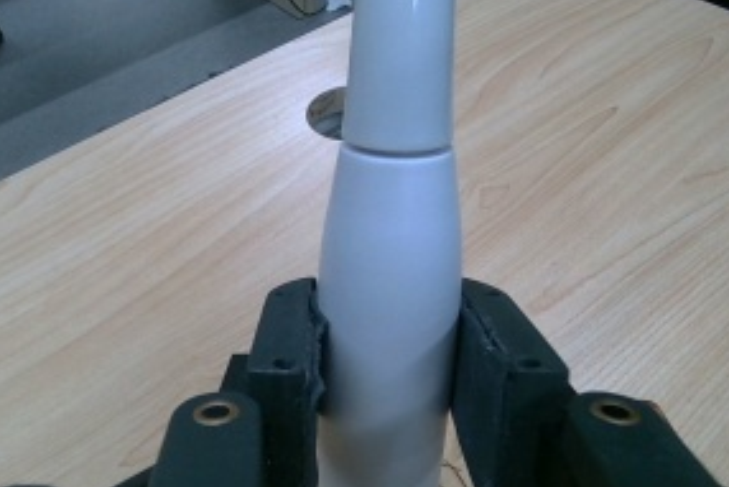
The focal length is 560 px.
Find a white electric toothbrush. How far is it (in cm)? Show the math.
Position in the image: (391, 235)
Endpoints: (319, 293), (460, 293)
Apparent size = 460 - 319 = 141 px
Physical size ≈ 2.3 cm
Depth = focal length × physical size / apparent size = 560 × 2.3 / 141 = 9.1 cm
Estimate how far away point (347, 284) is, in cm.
8.8
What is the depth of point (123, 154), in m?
0.312
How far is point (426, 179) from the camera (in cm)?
8.3
